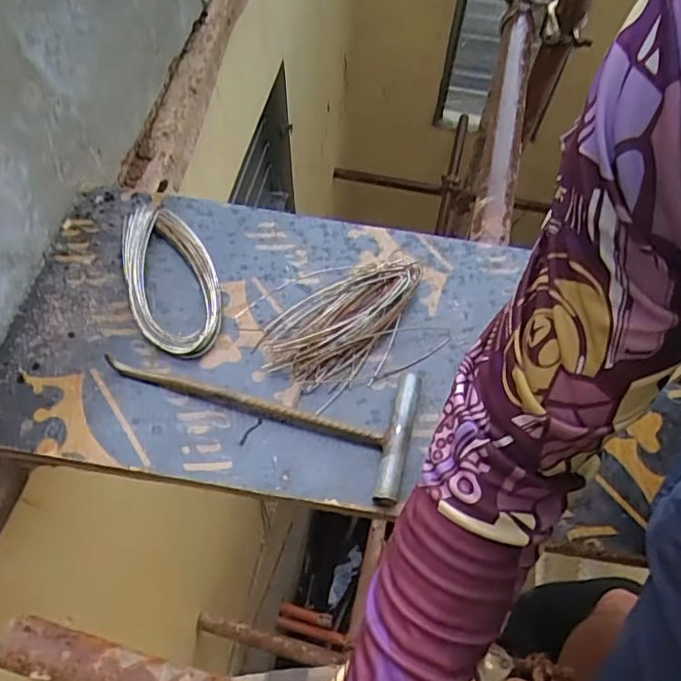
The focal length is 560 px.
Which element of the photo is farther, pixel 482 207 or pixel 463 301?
pixel 482 207

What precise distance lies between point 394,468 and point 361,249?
0.248m

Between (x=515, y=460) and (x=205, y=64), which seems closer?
(x=515, y=460)

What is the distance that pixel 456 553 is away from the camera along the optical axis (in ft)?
1.059

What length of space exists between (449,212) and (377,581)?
2.385 m

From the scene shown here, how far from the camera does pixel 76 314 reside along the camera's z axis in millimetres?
551

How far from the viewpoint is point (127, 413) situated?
501 millimetres

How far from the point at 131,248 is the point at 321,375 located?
23.6 centimetres

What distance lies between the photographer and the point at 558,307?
273mm

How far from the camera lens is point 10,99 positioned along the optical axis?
503 mm

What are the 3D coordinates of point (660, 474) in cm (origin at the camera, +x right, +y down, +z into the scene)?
(27.3, 11.4, 47.5)

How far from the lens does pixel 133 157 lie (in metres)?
0.772

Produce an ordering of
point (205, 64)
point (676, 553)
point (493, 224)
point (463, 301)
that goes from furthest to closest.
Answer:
point (205, 64), point (493, 224), point (463, 301), point (676, 553)

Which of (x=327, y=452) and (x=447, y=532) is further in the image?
(x=327, y=452)

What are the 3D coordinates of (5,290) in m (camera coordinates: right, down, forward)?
(-0.328, -0.049, 0.546)

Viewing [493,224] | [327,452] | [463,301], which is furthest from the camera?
[493,224]

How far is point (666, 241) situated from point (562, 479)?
155 millimetres

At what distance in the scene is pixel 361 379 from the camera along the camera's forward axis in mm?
523

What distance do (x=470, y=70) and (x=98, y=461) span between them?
2.613 m

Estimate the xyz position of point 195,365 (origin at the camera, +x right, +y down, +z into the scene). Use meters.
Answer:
(-0.137, 0.024, 0.526)

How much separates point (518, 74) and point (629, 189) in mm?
705

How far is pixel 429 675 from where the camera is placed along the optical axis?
32.3cm

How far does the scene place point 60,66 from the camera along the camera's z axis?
1.845 ft
